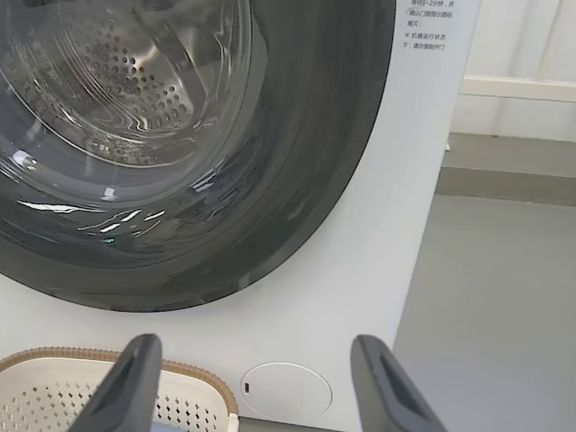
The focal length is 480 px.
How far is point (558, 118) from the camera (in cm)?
116.9
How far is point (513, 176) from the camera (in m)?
1.059
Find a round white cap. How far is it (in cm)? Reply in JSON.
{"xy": [286, 393], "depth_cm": 54.5}
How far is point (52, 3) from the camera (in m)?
0.397
